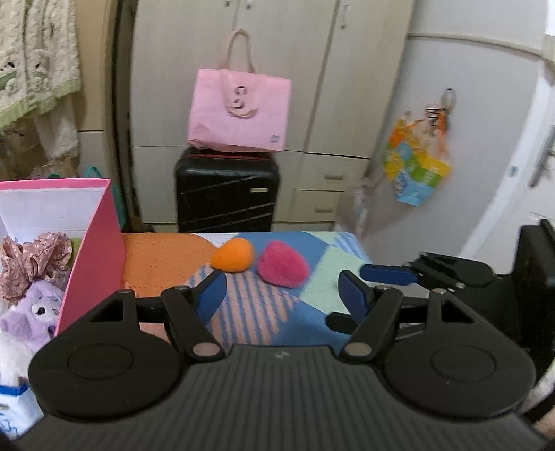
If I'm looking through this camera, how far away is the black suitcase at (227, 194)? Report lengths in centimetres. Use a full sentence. Looking through the camera, the black suitcase at (227, 194) is about 82.1 centimetres away.
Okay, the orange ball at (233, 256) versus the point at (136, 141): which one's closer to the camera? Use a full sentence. The nearer to the camera, of the orange ball at (233, 256) and the point at (136, 141), is the orange ball at (233, 256).
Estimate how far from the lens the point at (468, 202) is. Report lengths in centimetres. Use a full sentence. Looking through the camera, the point at (468, 202) is about 61.9 centimetres away.
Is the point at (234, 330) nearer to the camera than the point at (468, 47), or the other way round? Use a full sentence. Comparing how far the point at (468, 47) and the point at (234, 330) are from the camera, the nearer is the point at (234, 330).
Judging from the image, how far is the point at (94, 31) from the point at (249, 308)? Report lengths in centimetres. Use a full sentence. The vector from the point at (94, 31) to the point at (249, 308) has a length of 109.9 centimetres.
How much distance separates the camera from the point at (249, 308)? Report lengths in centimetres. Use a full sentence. The depth of the point at (249, 308) is 26.7 centimetres.
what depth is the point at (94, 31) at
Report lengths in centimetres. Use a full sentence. Relative to the camera, the point at (94, 31) sits at a depth of 59.8 centimetres.
